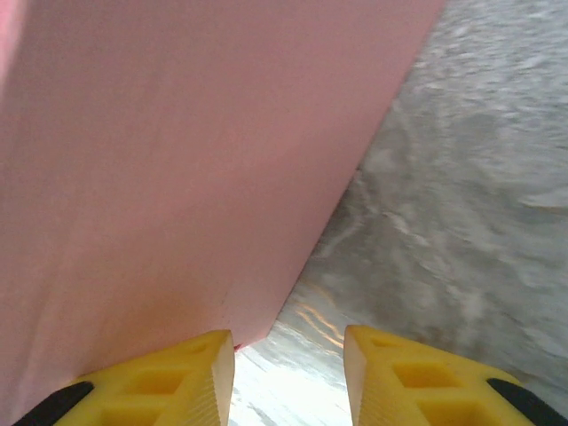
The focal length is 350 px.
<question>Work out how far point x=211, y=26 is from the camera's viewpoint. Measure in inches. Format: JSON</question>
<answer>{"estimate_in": 2.2}</answer>
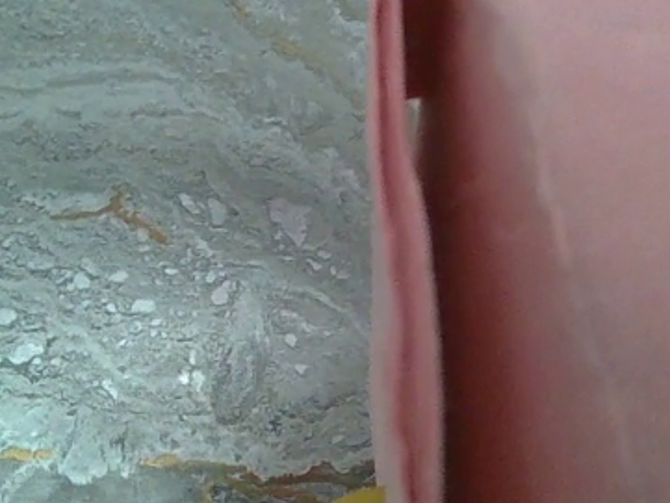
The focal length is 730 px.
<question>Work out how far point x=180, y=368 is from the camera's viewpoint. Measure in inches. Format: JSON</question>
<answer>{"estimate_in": 6.1}</answer>
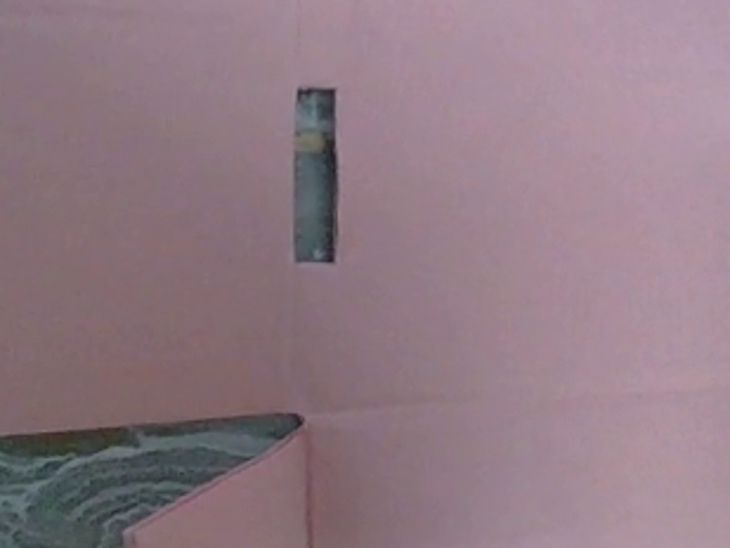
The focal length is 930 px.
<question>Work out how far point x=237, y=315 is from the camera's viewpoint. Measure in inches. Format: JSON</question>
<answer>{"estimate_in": 4.2}</answer>
